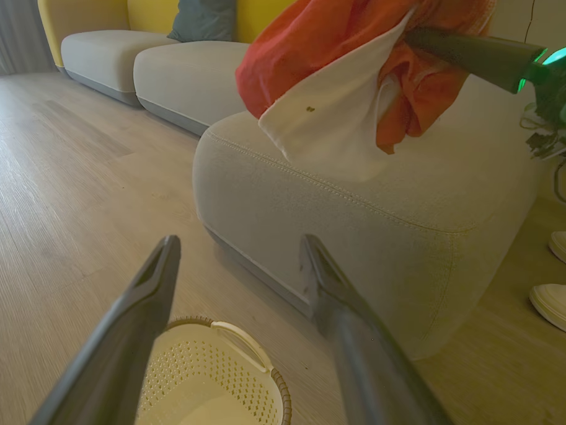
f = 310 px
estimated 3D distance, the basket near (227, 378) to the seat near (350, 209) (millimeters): 336
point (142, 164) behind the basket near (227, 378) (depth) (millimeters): 672
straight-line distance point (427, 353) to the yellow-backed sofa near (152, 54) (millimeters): 1578
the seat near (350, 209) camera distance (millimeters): 432
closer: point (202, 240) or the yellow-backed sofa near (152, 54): point (202, 240)
